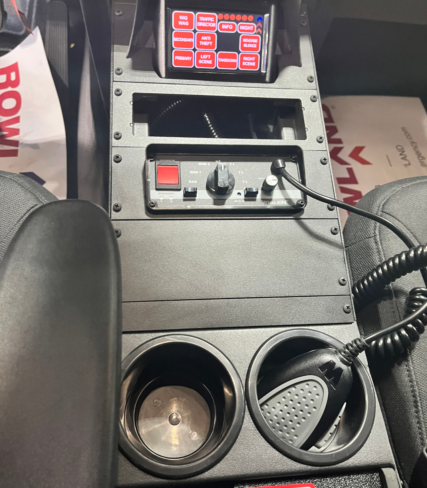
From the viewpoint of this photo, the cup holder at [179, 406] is 46 cm away.
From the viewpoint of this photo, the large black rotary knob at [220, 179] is 49 cm away.
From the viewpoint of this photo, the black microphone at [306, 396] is 43 cm away.
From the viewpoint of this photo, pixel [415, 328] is 46 cm away.
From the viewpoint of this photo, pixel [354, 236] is 54 cm away.
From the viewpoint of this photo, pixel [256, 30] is 55 cm away.
